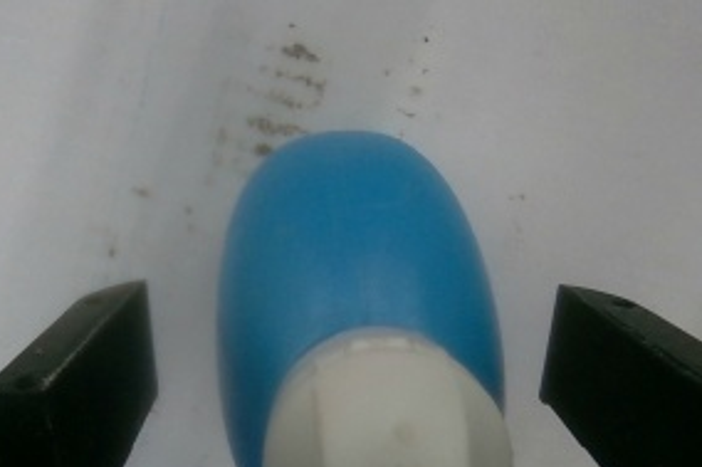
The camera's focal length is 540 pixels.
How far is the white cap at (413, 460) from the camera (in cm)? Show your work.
Real span: about 2.6 cm
Endpoints: (265, 460), (510, 460)
Apparent span = 510 - 265 = 245 px
Distance = focal length * real span / apparent span = 540 * 2.6 / 245 = 5.7 cm
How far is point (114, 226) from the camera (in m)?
0.251
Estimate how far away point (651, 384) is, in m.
0.078
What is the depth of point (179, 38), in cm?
23.7
